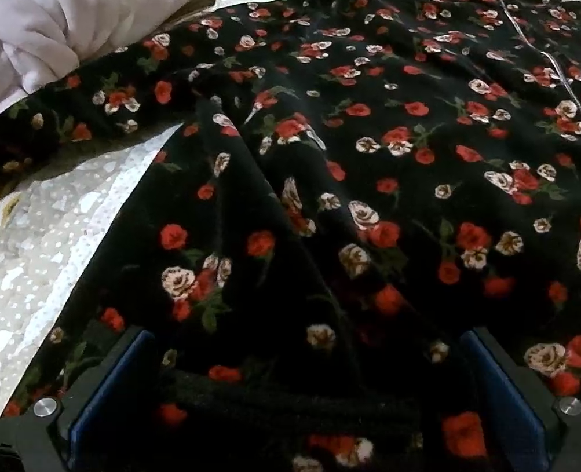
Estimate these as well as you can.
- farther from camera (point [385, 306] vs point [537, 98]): point [537, 98]
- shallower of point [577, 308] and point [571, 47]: point [577, 308]
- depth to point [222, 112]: 0.183m
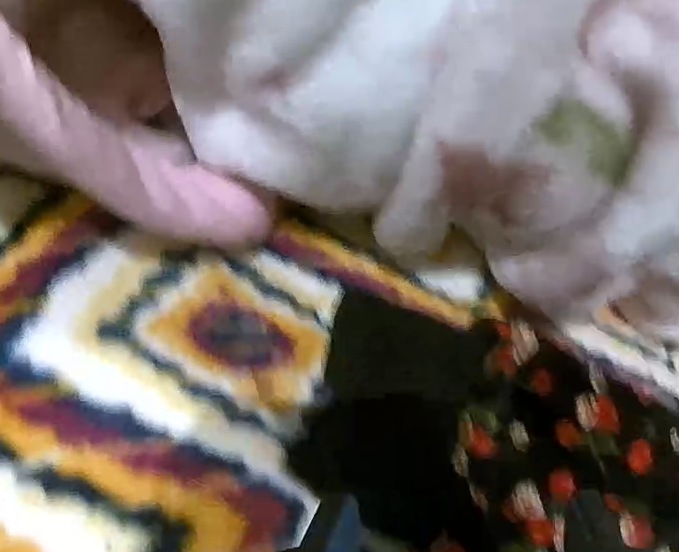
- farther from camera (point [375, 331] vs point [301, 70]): point [375, 331]
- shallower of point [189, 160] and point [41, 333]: point [41, 333]
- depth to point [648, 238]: 0.189m
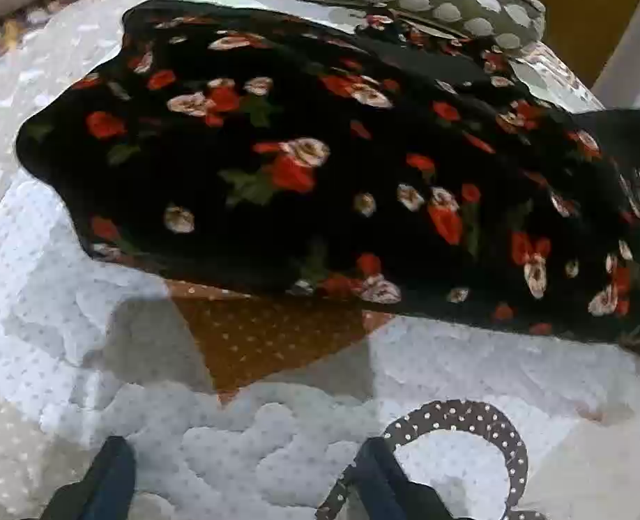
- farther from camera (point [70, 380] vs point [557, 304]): point [557, 304]
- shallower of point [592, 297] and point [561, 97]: point [592, 297]
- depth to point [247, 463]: 0.114m
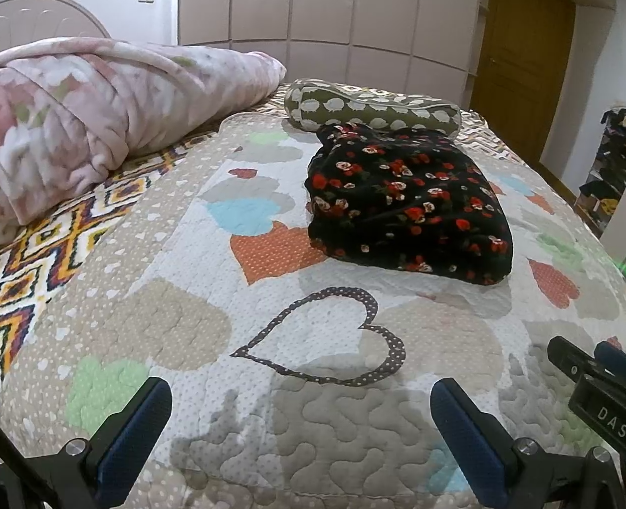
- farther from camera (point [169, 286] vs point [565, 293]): point [565, 293]
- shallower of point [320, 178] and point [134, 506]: point [134, 506]
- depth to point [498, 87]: 2.241m
